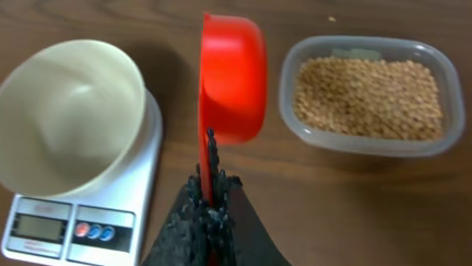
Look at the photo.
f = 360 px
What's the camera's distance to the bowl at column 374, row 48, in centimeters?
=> 36.4 centimeters
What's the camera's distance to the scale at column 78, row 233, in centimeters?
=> 36.9 centimeters
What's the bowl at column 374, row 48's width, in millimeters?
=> 163 millimeters
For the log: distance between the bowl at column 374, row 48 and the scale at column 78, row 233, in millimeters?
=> 363 millimeters
